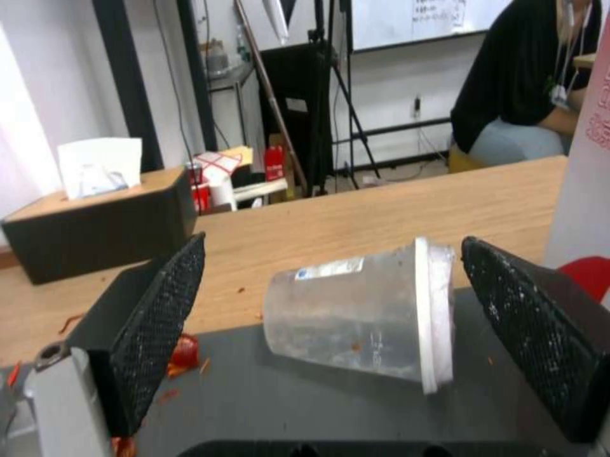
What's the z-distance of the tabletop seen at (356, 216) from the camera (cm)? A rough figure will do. approximately 49 centimetres
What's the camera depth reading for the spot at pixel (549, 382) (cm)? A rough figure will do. approximately 8 centimetres
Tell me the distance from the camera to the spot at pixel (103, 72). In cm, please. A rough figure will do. approximately 64 centimetres
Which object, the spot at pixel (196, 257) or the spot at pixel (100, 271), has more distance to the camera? the spot at pixel (100, 271)
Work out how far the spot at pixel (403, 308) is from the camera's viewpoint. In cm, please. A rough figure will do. approximately 21 centimetres
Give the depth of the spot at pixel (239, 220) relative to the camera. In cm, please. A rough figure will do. approximately 52 centimetres
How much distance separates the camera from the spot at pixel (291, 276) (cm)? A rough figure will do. approximately 27 centimetres
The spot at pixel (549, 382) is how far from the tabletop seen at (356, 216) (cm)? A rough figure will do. approximately 41 centimetres
